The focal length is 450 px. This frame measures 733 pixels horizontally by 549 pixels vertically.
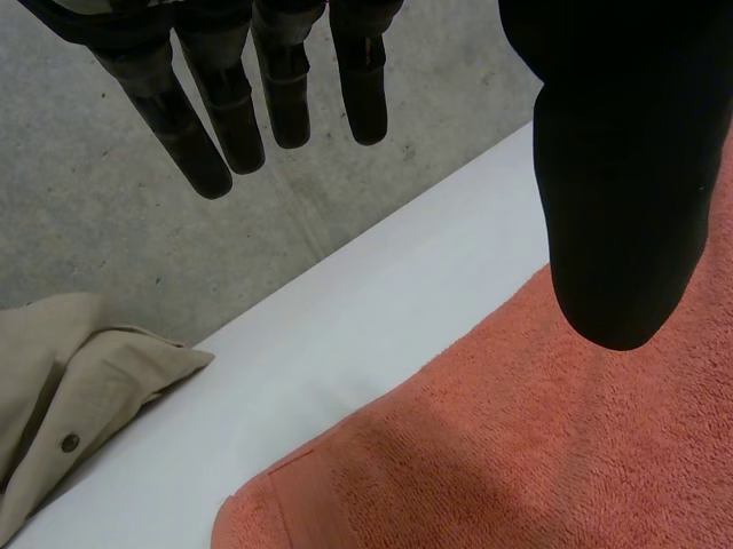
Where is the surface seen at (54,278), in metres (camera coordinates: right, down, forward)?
(-0.372, 0.000, 0.530)

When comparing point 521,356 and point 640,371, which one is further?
point 521,356

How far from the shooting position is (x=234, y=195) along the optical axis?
61.1 cm

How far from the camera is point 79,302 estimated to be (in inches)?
17.62

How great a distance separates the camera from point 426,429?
9.65 inches

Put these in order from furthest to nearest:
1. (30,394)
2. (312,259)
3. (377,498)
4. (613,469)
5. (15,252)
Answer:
1. (312,259)
2. (15,252)
3. (30,394)
4. (377,498)
5. (613,469)

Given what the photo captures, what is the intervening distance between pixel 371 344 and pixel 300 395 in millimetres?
69

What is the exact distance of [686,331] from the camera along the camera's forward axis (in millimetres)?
215

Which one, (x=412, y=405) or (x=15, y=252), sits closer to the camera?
(x=412, y=405)

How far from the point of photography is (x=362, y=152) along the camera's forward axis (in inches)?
27.10

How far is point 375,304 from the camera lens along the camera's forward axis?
0.432 m

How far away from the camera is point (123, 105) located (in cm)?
53.2

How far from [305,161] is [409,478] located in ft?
1.697

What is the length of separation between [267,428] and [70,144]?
42.0 centimetres

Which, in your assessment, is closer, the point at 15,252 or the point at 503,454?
the point at 503,454

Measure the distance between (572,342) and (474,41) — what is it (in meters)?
0.668

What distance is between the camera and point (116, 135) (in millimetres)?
534

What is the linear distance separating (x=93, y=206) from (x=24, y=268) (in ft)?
0.336

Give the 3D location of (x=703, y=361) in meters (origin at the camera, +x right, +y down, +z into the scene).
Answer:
(0.149, 0.037, 0.198)

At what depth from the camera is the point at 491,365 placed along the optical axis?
0.866 feet

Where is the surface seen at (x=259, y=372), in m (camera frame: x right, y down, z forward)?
(-0.103, 0.090, 0.428)

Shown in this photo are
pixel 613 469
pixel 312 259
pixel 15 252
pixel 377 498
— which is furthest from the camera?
pixel 312 259

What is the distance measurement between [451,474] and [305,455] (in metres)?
0.104
